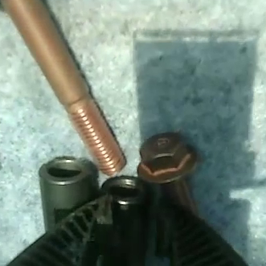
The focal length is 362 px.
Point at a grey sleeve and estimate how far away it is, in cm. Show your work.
Position in the image: (67, 184)
Endpoints: (41, 195), (99, 188)
Size in pixels = √((99 − 41)² + (195 − 188)²) = 58 px
True size ≈ 1.9 cm
Distance from the camera = focal length × true size / size in pixels = 362 × 1.9 / 58 = 11.9 cm
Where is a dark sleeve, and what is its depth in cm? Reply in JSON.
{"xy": [123, 225], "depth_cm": 11.4}
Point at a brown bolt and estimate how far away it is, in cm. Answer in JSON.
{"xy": [166, 160], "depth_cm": 10.8}
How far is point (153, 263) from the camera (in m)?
0.149
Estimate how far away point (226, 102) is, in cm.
11.9
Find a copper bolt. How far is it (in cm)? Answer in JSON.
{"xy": [45, 53], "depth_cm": 10.3}
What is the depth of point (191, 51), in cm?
11.2
